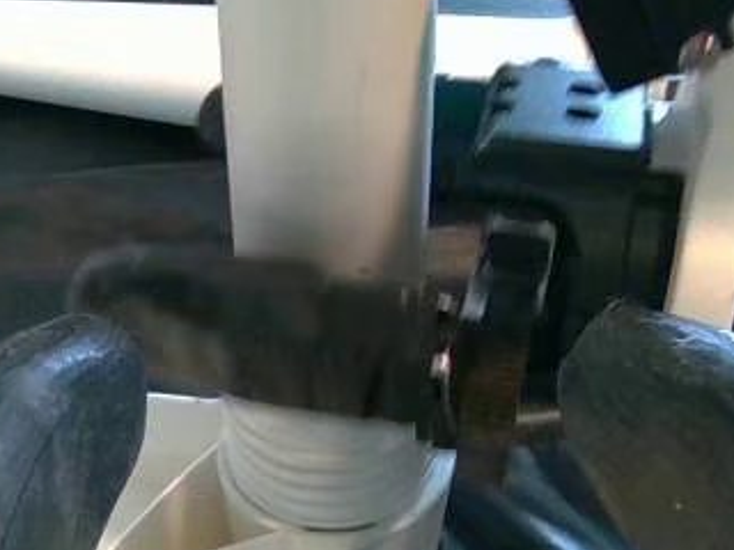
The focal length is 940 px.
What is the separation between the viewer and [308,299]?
146 mm

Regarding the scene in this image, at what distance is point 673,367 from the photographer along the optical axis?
84mm

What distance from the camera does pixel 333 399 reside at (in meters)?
0.153

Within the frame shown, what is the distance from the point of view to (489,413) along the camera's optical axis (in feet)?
0.486

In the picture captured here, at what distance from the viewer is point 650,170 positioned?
5.90 inches

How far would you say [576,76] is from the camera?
0.171 meters

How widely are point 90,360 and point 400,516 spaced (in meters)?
0.108

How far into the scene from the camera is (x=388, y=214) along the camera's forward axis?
0.149m

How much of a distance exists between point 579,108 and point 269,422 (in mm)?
77

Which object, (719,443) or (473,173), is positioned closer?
(719,443)

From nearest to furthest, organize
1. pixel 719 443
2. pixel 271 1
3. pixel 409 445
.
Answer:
pixel 719 443 → pixel 271 1 → pixel 409 445

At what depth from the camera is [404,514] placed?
0.183 m

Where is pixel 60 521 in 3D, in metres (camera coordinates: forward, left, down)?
(0.073, 0.025, 0.020)

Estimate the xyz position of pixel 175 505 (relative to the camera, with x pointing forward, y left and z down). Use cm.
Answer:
(18.3, 3.8, 4.6)

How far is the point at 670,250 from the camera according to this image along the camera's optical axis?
152 millimetres

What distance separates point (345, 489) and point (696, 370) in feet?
0.336

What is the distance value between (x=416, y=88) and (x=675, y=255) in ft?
0.157

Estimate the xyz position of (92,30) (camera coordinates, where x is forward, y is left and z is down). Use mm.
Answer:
(361, 108, -96)

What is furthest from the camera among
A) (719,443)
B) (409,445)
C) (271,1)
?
(409,445)

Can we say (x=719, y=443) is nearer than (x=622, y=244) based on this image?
Yes
